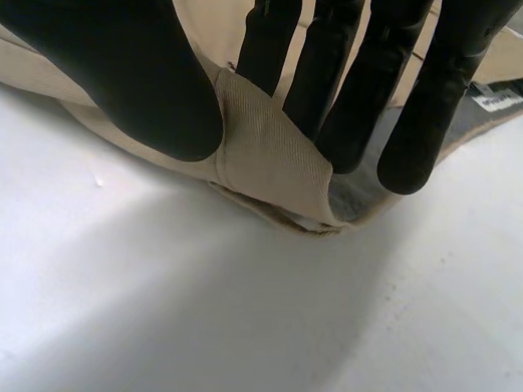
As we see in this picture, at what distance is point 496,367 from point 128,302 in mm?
199

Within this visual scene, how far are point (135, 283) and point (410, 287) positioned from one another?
15.1 centimetres

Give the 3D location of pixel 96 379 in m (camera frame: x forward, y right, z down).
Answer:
(0.176, -0.071, 0.079)

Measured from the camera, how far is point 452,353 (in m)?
0.21

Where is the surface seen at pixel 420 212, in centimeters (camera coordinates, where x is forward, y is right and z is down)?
(25.9, 10.6, 1.1)

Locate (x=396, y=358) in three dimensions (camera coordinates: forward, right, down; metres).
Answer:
(0.204, 0.071, 0.085)

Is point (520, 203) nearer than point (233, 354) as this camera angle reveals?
No

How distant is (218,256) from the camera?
214 mm

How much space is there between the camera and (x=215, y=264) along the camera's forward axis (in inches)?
8.34

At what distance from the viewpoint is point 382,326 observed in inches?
8.33

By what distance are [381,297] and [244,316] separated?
7.8cm

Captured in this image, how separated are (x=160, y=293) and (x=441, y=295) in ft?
0.52

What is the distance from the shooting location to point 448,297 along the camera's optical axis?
0.751ft

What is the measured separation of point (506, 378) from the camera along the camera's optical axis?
0.697 ft

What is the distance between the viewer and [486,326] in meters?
0.23

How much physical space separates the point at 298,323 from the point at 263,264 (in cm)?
3.5

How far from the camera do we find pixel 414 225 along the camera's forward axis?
0.25 m

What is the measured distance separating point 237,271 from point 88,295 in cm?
7.2

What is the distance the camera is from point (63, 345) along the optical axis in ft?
0.59

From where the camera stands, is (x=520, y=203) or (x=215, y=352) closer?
(x=215, y=352)
